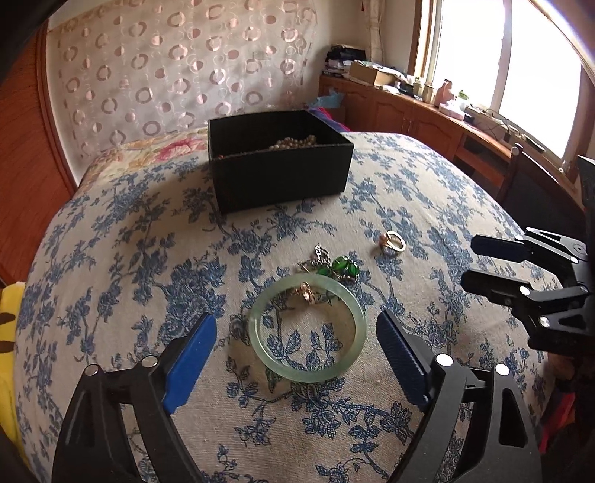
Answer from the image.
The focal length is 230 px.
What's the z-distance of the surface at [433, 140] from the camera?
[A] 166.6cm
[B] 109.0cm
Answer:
B
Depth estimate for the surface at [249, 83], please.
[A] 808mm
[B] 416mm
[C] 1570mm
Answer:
C
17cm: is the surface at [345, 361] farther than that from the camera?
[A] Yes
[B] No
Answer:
B
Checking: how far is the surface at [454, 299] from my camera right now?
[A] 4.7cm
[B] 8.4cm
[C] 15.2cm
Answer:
C
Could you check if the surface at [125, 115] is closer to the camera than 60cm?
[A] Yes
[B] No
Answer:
B
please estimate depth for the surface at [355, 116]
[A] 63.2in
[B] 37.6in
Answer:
A
